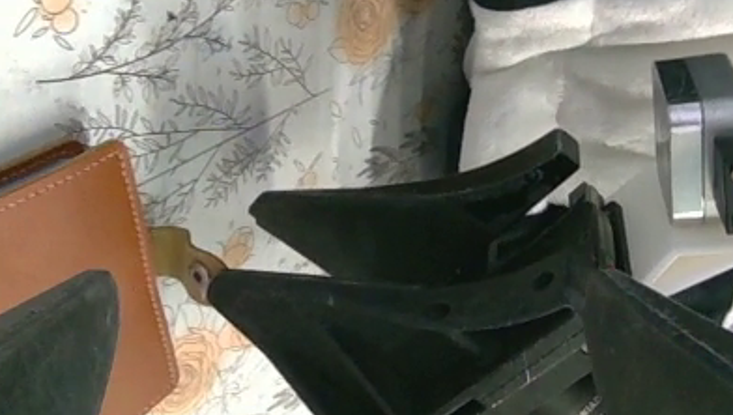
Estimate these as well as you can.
Is the gap between the camera and point [180, 395] smaller than 490 millimetres?
1. No
2. Yes
Answer:
2
Find the distance between point [288, 361] and point [726, 223].
1. 141 millimetres
2. 500 millimetres
3. 939 millimetres
4. 266 millimetres
Answer:
1
Of the two, point [288, 361] and point [234, 400], which is closest to the camera?
1. point [234, 400]
2. point [288, 361]
Answer:
2
How far is point [541, 247] from me, looking through this camera?
1. 276 millimetres
2. 588 millimetres
Answer:
1
